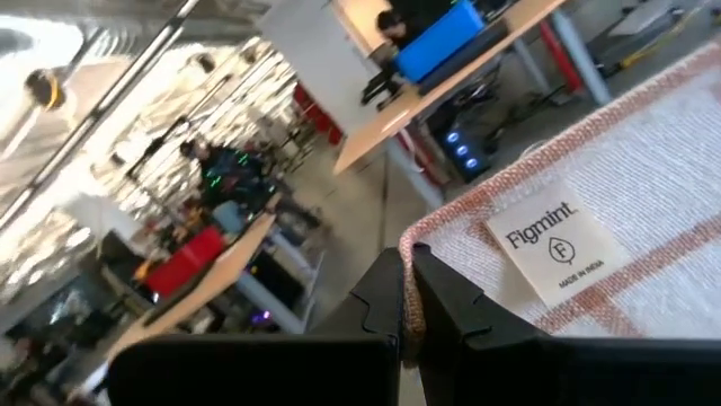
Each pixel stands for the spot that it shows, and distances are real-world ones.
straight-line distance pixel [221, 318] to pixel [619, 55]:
13.1 ft
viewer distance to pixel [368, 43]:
14.4 ft
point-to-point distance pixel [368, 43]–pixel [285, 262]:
9.2 ft
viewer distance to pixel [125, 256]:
10.3 ft
